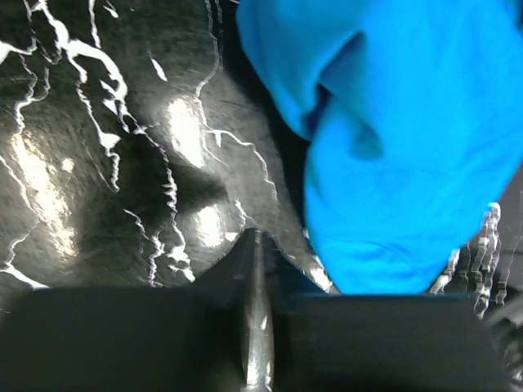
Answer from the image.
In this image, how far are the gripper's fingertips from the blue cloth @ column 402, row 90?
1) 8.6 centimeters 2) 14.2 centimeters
1

